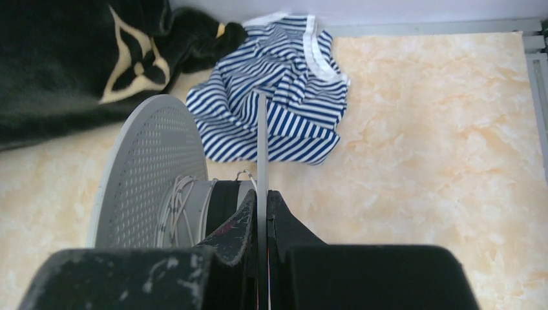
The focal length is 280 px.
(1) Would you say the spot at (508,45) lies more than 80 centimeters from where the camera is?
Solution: no
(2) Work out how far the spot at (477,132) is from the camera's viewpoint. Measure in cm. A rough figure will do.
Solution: Maybe 37 centimeters.
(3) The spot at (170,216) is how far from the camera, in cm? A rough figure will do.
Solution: 17 centimeters from the camera.
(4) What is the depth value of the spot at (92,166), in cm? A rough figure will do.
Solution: It's about 44 centimeters away.
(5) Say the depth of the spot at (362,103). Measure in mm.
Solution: Roughly 406 millimeters.
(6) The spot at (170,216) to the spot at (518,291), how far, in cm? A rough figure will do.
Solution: I'd say 40 centimeters.
